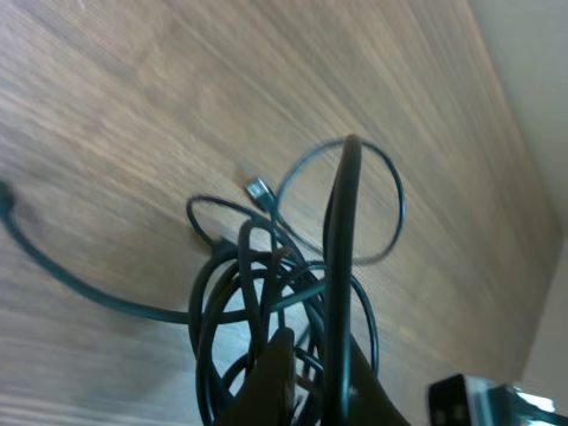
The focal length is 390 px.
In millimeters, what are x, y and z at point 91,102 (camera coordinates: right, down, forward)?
(-102, -59, 212)

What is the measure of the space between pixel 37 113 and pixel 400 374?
44.2 cm

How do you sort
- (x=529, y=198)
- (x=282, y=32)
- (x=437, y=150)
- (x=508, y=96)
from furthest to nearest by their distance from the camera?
(x=529, y=198) > (x=508, y=96) > (x=437, y=150) > (x=282, y=32)

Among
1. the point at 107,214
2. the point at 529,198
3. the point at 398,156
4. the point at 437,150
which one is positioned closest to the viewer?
the point at 107,214

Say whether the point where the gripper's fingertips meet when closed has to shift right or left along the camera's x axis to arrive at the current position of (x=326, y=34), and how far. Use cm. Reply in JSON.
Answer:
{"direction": "right", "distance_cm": 2.7}

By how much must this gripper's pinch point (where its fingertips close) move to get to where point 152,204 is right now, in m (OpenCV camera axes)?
(-0.086, -0.039, 0.145)

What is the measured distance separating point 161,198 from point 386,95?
0.770 feet

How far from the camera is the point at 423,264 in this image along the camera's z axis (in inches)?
17.71

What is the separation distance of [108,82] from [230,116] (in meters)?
0.076

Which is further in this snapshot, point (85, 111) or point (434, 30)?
point (434, 30)

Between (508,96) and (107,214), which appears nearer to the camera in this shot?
(107,214)

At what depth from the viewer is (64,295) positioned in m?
0.218

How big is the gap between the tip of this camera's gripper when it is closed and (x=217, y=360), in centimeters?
21.2

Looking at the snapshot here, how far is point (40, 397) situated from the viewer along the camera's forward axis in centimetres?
21.8

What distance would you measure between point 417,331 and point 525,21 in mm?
396

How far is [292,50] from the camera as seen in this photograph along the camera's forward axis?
0.288 metres

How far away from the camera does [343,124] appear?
0.332 m

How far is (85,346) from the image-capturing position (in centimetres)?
22.8

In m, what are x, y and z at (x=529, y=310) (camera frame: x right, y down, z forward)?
(0.505, 0.201, 0.744)

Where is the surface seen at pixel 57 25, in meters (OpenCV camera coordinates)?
(-0.112, -0.093, 0.198)

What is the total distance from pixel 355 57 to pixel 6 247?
0.282 m

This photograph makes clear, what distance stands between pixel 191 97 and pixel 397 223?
0.832 ft

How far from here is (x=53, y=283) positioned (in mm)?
214

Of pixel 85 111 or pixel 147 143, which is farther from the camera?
pixel 147 143

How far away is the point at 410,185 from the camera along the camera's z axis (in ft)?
1.338

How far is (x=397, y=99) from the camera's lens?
37.3cm

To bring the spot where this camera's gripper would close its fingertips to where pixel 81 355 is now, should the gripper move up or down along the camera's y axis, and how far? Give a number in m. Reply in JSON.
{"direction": "down", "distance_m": 0.047}
